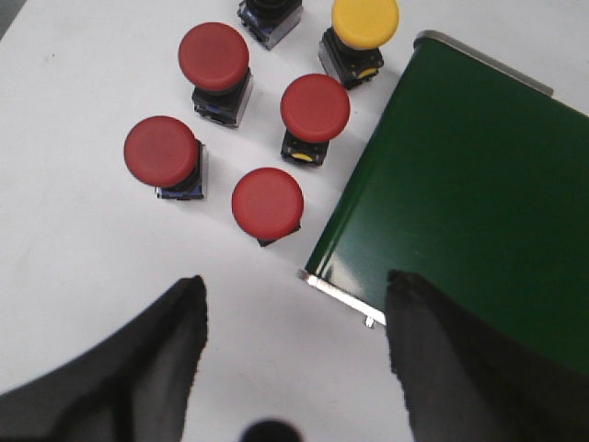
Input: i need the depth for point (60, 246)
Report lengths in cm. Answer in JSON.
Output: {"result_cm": 30.3}
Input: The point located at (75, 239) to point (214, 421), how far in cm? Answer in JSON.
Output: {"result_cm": 15.1}
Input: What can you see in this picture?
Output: There are several small black pieces, most with red or yellow round tops, a dark green tray-like object, and dark gripper fingers over a pale surface.
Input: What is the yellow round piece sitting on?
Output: It is sitting on a black block-like base.
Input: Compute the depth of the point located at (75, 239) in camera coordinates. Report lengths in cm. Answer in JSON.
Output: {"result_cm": 30.4}
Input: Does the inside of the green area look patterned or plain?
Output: Plain dark green
